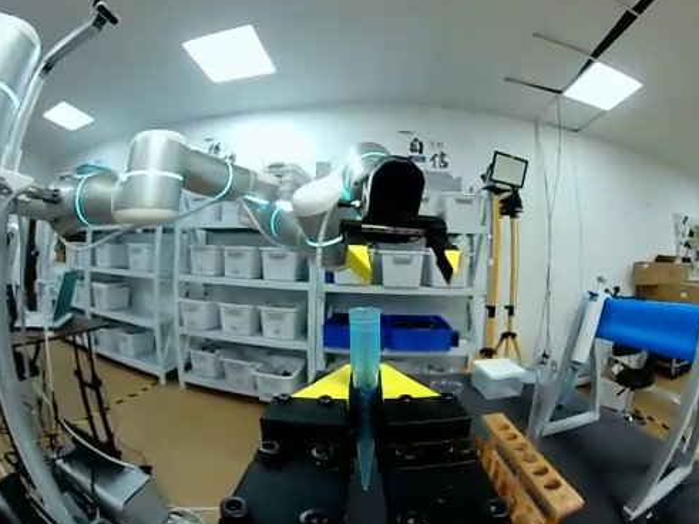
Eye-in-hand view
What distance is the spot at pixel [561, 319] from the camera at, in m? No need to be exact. 2.3
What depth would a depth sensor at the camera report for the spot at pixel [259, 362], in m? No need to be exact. 2.0
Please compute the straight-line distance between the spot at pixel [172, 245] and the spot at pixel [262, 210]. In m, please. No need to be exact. 2.2
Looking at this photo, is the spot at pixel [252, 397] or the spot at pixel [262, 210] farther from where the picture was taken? spot at pixel [252, 397]
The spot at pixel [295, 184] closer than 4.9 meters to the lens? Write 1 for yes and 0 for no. 1
